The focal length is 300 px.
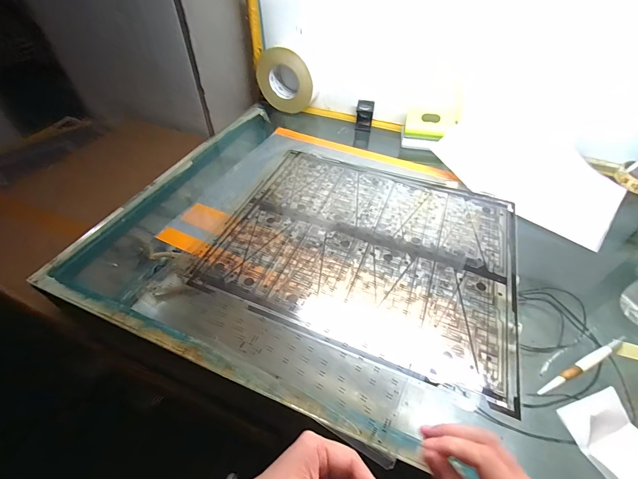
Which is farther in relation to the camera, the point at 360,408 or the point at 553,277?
the point at 553,277

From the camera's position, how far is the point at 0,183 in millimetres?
1103

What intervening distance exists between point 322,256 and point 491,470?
0.295 metres

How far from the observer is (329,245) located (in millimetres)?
459

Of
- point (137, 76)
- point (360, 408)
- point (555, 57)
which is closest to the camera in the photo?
point (360, 408)

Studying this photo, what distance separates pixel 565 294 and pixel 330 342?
1.602 ft

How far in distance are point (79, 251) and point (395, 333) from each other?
1.549 ft

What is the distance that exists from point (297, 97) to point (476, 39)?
454mm

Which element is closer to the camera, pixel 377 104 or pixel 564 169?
pixel 564 169

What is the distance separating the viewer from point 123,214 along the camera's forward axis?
509 millimetres

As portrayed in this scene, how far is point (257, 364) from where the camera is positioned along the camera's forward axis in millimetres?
340

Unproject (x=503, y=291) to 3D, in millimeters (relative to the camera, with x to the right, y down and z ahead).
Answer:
(249, 70, 408)

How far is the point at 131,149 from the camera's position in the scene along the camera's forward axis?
3.473ft

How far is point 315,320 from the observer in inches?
14.76

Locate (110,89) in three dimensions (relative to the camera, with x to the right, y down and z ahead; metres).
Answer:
(-0.678, -0.486, 0.984)

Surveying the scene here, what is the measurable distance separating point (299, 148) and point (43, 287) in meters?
0.483

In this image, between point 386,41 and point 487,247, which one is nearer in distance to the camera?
point 487,247

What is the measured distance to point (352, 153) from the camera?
2.155ft

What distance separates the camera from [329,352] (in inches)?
13.65

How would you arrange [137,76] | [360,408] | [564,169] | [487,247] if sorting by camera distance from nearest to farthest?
[360,408]
[487,247]
[564,169]
[137,76]

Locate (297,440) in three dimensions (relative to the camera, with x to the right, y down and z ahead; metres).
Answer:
(-0.019, 0.179, 0.271)

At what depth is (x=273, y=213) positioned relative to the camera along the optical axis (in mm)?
510

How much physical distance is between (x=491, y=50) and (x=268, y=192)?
2.127ft
